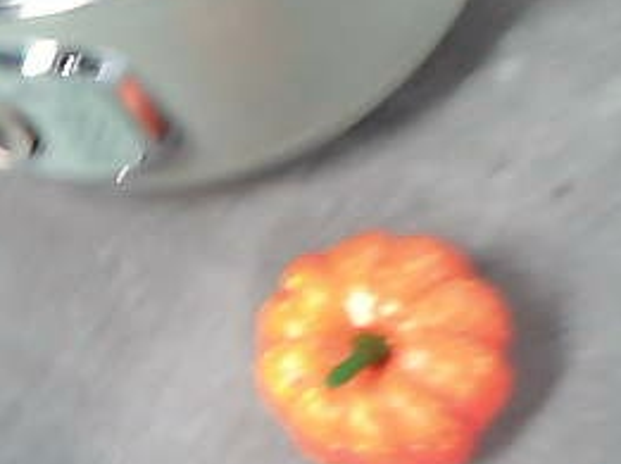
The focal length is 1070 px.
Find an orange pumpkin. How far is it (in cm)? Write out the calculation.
Location: (381, 329)
Opposite edges: (258, 355), (505, 355)
Size in the image = 505 - 258 = 247 px
Actual size ≈ 7.7 cm
Distance from the camera = focal length · actual size / size in the image = 1070 · 7.7 / 247 = 33.4 cm
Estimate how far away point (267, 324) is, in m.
0.353
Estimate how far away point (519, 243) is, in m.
0.379
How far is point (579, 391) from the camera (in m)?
0.354
